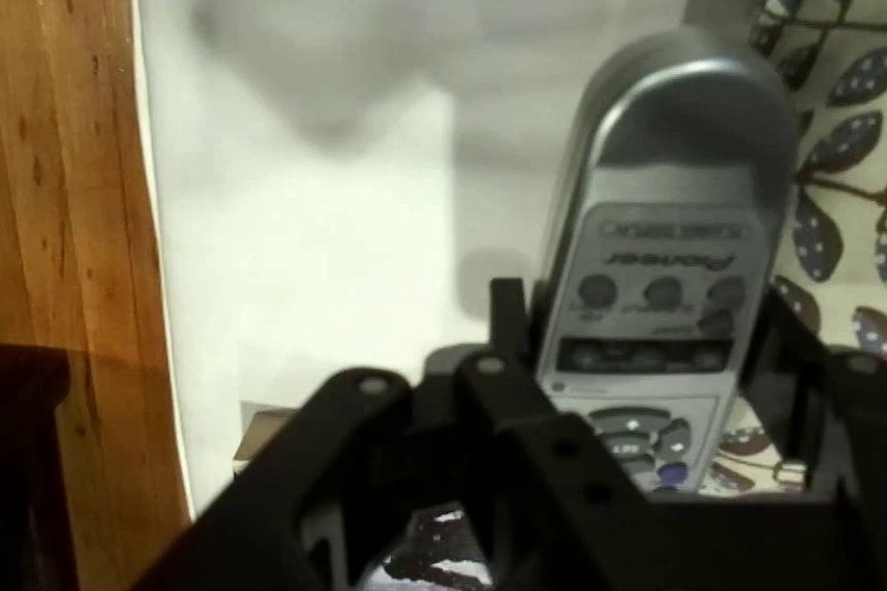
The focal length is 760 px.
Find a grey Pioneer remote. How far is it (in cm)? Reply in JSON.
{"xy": [681, 148], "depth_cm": 12.9}
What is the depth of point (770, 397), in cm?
14.3
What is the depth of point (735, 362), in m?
0.152
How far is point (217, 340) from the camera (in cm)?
33.5
